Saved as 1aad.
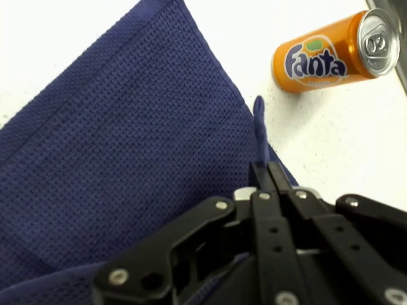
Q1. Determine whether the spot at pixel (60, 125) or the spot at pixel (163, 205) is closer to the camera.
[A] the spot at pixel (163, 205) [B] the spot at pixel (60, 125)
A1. B

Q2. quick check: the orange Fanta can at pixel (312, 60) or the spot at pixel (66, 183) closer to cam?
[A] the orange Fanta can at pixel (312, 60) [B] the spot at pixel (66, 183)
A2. B

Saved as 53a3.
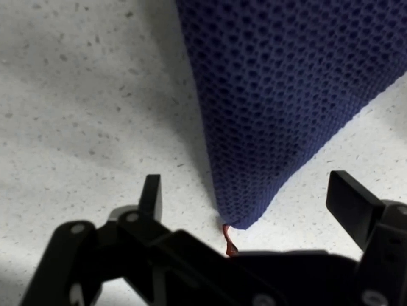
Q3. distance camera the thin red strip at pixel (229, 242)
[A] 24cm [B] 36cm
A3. A

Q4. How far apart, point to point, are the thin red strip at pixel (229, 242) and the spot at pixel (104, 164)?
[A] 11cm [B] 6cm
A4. A

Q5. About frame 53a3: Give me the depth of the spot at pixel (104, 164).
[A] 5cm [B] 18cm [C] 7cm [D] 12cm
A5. B

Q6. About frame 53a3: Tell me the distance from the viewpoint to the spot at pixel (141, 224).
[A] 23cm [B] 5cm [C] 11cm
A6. C

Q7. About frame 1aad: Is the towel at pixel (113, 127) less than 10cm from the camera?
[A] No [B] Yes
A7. A

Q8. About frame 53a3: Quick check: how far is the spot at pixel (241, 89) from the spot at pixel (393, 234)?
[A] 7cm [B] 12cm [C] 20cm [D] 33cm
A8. A

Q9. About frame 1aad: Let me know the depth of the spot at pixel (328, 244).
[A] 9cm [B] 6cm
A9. A

